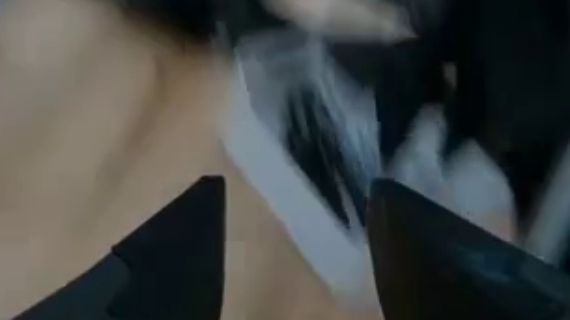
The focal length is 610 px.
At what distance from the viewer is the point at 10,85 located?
0.459m

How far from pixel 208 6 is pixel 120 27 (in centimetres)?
8.4

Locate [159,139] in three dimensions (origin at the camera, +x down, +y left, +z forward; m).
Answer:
(-0.017, 0.102, 0.482)

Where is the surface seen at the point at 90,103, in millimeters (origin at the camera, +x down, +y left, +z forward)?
(-45, 158, 479)

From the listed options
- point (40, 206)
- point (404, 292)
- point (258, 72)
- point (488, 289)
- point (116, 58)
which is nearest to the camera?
point (488, 289)

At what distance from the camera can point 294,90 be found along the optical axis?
0.467 meters

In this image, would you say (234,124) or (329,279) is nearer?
(329,279)

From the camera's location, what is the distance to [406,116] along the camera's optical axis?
0.354 meters

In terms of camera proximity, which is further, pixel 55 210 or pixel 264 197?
pixel 264 197

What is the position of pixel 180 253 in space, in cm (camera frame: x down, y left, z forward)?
(1.1, 1.3, 7.4)

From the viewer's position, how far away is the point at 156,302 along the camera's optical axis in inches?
2.48

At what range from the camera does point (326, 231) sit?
43.1cm

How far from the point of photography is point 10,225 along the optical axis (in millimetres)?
392

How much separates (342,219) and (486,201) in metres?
0.112

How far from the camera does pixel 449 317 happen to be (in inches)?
3.05

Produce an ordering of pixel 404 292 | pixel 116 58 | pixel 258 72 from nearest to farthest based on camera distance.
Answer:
1. pixel 404 292
2. pixel 258 72
3. pixel 116 58

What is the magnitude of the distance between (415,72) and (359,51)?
34mm

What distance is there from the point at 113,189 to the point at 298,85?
0.160 metres

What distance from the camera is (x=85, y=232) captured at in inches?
16.07

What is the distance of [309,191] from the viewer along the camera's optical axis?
43.0 cm

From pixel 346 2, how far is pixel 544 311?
26.86 inches

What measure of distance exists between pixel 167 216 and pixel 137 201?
1.199 ft
